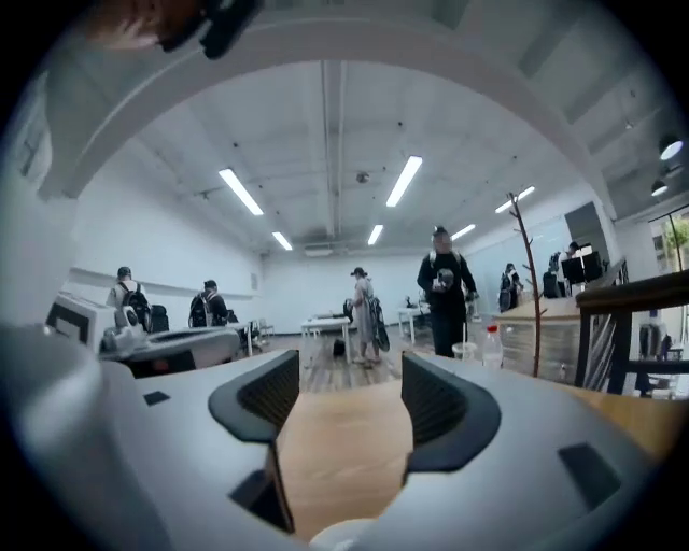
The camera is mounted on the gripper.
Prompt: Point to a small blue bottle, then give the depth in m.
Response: No small blue bottle visible

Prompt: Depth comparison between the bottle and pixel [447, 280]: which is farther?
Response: pixel [447, 280]

